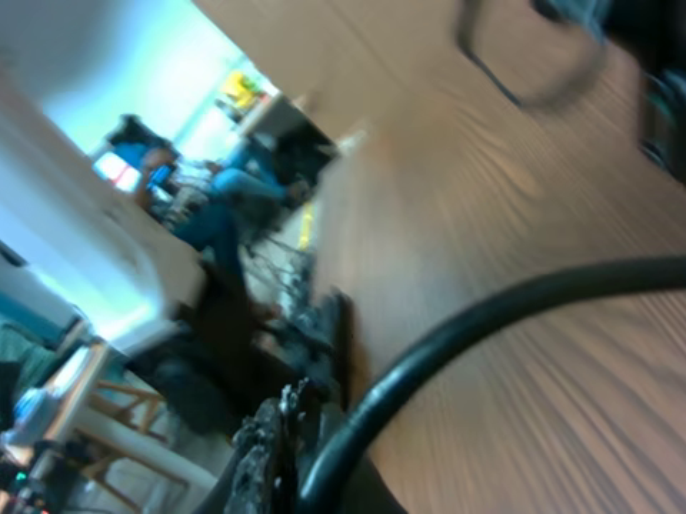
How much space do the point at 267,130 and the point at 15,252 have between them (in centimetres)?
345.0

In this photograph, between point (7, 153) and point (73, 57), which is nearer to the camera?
point (7, 153)

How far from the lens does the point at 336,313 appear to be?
434 mm

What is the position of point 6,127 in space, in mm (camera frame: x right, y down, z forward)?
(-162, -62, 211)

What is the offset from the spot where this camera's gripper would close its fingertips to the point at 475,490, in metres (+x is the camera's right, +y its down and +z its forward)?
(0.076, 0.090, 0.156)

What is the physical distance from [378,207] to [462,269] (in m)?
0.21

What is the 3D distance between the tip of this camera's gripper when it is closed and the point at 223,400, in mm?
209

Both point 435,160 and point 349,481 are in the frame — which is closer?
point 349,481

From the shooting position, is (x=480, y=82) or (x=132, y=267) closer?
(x=132, y=267)

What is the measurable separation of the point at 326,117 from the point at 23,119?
23.70 inches

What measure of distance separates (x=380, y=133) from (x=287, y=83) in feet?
0.57

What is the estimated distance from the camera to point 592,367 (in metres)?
0.25

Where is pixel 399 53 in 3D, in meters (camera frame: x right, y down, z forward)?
(0.088, -0.322, 0.737)

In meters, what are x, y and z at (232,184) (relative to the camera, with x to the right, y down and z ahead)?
(-0.818, -0.532, 3.373)

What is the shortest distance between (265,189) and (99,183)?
326.6 centimetres

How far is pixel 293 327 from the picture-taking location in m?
0.42

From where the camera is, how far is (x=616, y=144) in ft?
1.10

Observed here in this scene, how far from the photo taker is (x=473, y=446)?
26.9 centimetres

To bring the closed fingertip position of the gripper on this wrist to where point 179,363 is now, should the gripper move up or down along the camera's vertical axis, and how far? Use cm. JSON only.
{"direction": "down", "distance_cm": 2.9}

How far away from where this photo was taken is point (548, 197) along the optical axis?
35.4 cm

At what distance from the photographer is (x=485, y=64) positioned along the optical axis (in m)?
0.60

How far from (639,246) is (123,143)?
3199 mm

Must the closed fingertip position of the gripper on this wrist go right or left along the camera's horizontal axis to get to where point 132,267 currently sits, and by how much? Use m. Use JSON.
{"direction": "left", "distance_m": 0.110}

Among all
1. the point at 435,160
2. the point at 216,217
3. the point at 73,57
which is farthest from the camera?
the point at 73,57

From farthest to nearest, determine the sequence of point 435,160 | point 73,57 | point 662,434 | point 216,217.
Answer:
point 73,57 → point 216,217 → point 435,160 → point 662,434

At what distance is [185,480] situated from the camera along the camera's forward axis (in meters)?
1.91

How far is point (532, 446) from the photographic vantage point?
24.4cm
